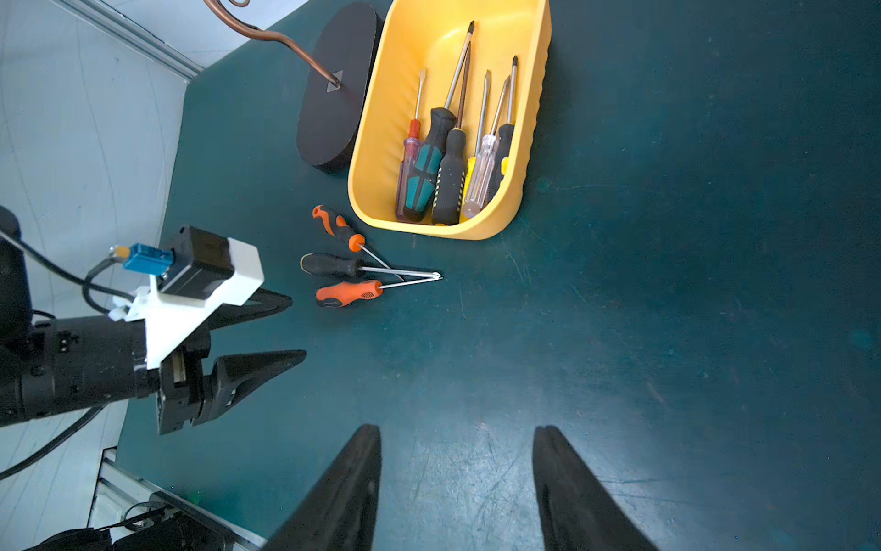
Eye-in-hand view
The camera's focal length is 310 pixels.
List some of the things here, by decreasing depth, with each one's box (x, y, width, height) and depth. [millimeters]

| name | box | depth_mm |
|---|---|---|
| black oval lamp base | [297, 2, 85, 170] | 414 |
| orange screwdriver | [312, 205, 93, 76] | 383 |
| black screwdriver | [300, 253, 141, 26] | 349 |
| orange screwdriver | [316, 274, 126, 34] | 337 |
| red screwdriver | [396, 68, 30, 154] | 336 |
| yellow plastic bin | [348, 0, 204, 240] | 336 |
| teal screwdriver | [404, 21, 71, 201] | 308 |
| black screwdriver | [432, 45, 39, 180] | 299 |
| black screwdriver | [487, 56, 31, 148] | 289 |
| clear handle screwdriver | [462, 76, 49, 143] | 281 |

